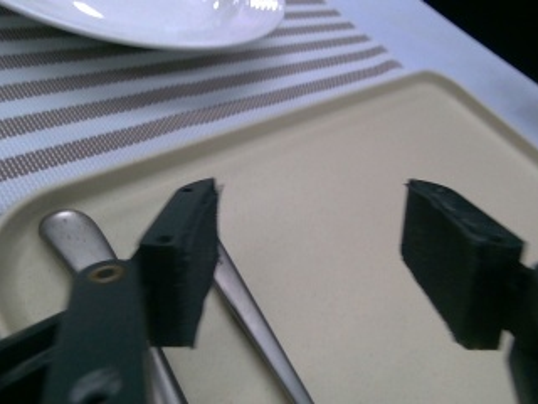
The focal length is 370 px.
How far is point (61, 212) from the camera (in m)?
0.14
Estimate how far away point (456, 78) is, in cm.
39.4
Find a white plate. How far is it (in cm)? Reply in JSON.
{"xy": [174, 24], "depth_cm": 25.1}
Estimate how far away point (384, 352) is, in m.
0.16
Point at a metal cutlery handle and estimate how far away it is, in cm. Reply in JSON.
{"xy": [69, 231], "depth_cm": 13.4}
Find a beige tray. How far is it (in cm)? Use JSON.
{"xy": [315, 167], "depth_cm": 21.4}
